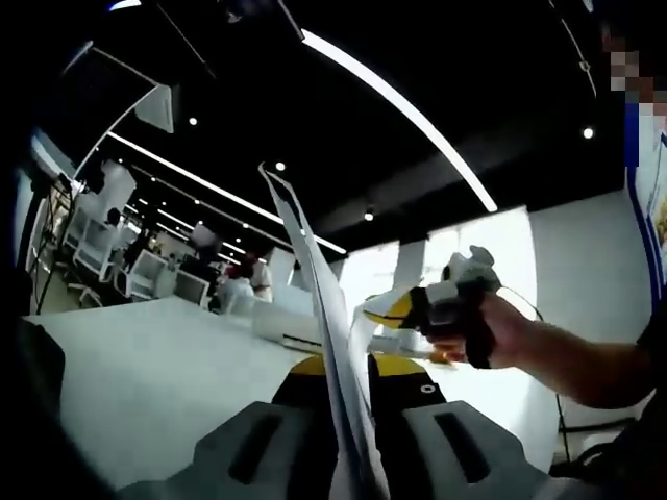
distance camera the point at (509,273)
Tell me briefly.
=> Roughly 2.111 m.
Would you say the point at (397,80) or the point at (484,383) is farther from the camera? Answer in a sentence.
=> The point at (397,80) lies farther out.
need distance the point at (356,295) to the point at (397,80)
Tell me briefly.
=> Approximately 3.806 m.
